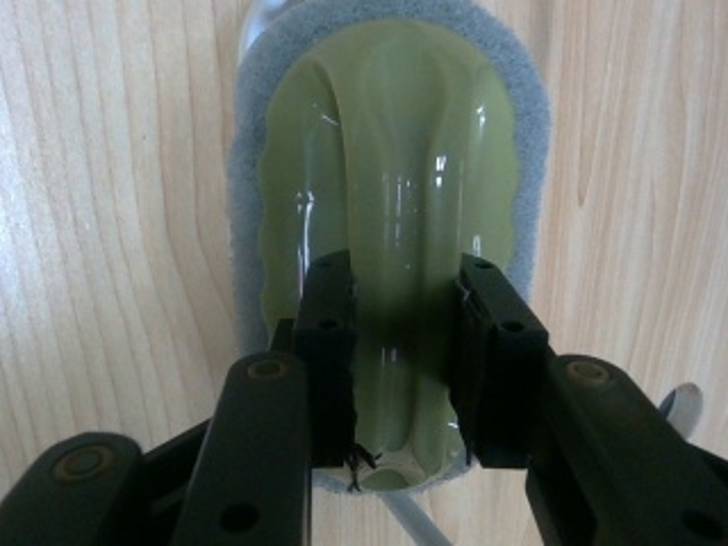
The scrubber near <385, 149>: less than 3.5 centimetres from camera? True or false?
false
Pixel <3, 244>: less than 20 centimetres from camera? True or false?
true
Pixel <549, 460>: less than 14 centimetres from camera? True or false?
true
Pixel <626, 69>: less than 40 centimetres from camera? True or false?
true
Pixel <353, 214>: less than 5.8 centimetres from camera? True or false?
false
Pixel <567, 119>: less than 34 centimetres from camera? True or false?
true
